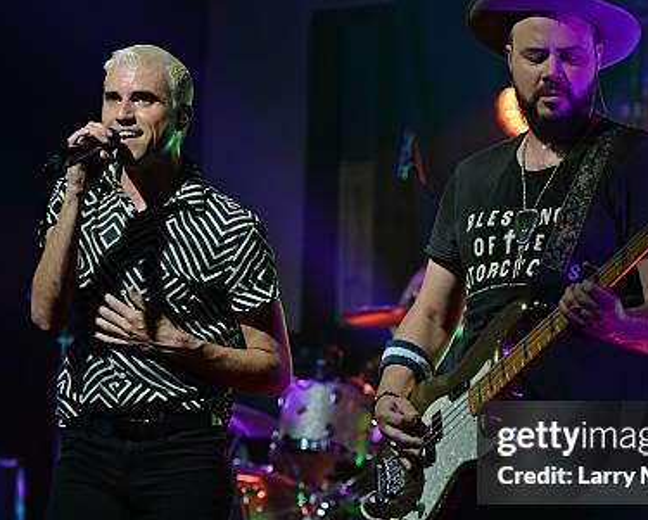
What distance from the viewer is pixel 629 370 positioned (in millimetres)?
3070

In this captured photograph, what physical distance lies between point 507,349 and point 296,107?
6747mm

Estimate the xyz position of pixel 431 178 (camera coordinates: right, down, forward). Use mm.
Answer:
(664, -503, 8770)

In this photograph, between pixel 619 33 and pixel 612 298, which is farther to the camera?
pixel 619 33

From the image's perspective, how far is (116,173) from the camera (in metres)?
3.81

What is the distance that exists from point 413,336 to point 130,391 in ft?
2.33

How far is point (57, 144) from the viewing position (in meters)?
7.95

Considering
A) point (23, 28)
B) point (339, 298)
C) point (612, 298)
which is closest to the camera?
point (612, 298)

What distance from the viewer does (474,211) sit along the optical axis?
135 inches

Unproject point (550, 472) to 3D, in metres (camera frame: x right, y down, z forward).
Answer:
(0.49, 0.46, 3.05)

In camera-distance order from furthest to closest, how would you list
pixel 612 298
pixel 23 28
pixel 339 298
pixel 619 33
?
pixel 339 298 > pixel 23 28 > pixel 619 33 > pixel 612 298

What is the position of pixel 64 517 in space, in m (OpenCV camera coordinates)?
(-0.62, 0.62, 3.41)

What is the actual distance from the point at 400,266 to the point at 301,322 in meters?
0.76

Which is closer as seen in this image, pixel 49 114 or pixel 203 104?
pixel 49 114

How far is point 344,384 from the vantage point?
7.64 meters

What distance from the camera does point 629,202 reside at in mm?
3196

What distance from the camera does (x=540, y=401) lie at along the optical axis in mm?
3114

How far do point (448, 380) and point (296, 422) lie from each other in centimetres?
438

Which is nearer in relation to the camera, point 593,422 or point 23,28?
point 593,422

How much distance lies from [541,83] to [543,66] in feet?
0.15

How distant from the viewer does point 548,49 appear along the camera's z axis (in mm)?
3337

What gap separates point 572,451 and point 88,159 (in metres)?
1.36

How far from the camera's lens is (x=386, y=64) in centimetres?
942
